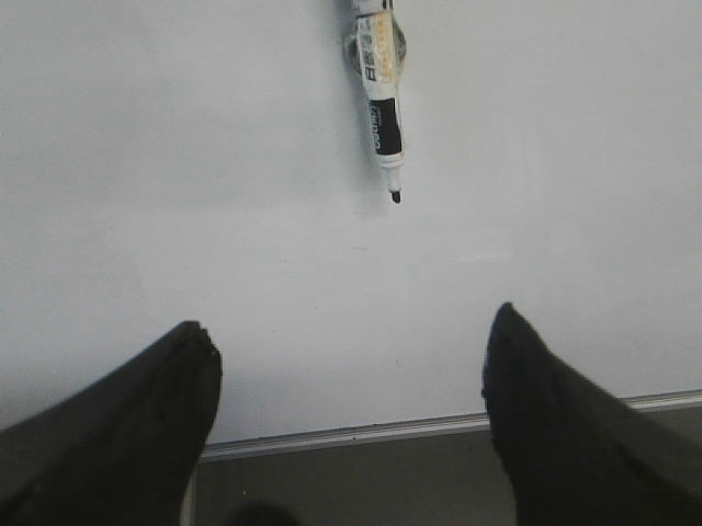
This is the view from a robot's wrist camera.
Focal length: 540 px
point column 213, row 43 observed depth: 25.8 cm
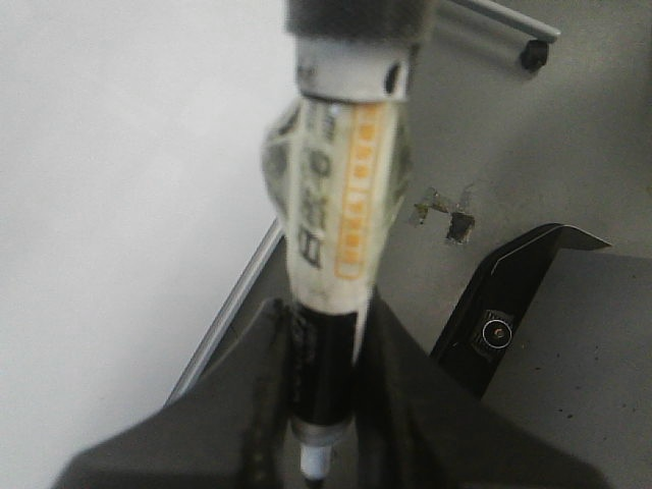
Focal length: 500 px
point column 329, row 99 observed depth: 7.7 cm
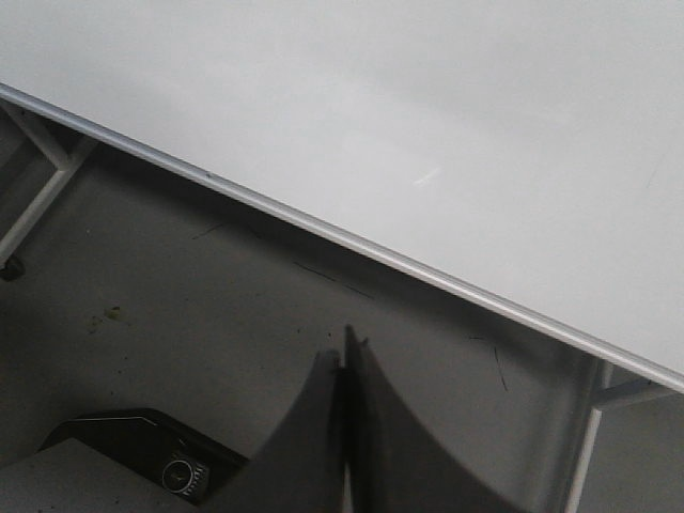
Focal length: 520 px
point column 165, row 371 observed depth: 113.0 cm
